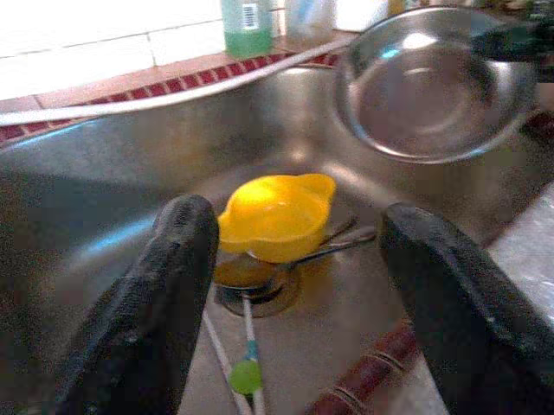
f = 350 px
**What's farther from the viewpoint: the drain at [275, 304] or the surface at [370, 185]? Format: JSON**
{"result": "surface at [370, 185]"}

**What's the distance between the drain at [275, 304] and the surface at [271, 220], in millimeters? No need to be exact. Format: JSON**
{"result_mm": 86}

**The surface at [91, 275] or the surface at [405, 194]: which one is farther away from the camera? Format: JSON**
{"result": "surface at [405, 194]"}

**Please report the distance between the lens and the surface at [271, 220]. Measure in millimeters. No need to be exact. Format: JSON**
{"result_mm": 372}

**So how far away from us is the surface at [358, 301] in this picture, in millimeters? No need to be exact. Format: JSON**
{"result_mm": 344}

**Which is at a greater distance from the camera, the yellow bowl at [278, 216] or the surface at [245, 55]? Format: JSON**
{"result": "surface at [245, 55]"}

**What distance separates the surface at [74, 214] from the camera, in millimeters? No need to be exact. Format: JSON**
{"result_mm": 346}

